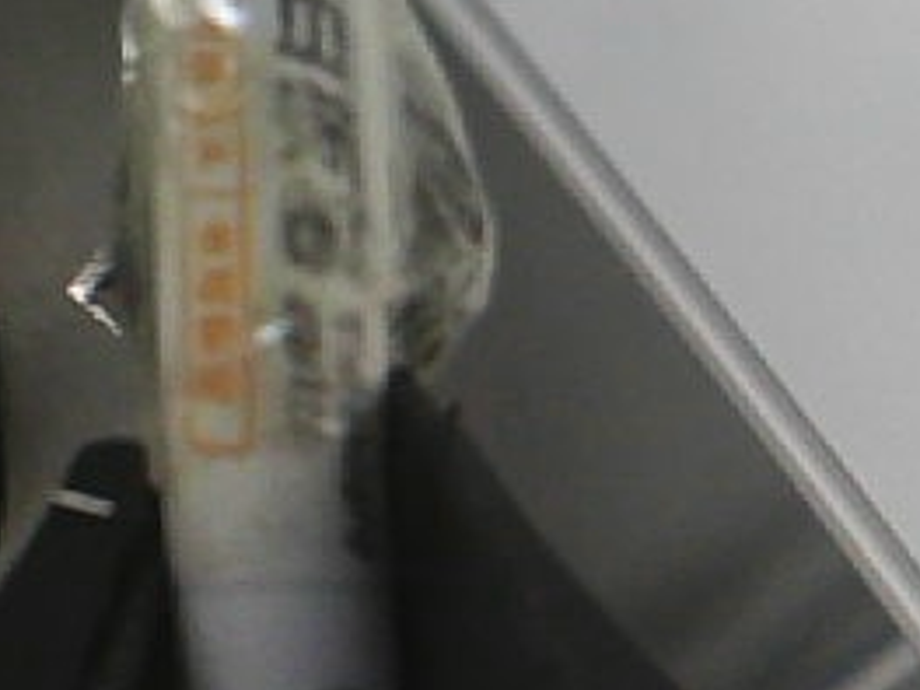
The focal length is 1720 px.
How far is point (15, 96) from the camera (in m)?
1.077
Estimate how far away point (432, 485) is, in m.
0.102
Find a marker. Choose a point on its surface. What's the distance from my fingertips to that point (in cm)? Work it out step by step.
Where the fingertips would meet: pixel (299, 570), depth ≈ 11.7 cm
Marker: pixel (271, 47), depth ≈ 11.8 cm
Ahead = object depth − fingertip depth = 11.8 − 11.7 = 0.1 cm
Right of the fingertips ≈ -0.2 cm
Down from the fingertips ≈ -3.5 cm
Total distance = √(ahead² + right² + down²) = √(0.1² + (-0.2)² + (-3.5)²) = 3.5 cm
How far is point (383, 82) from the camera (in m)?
0.123
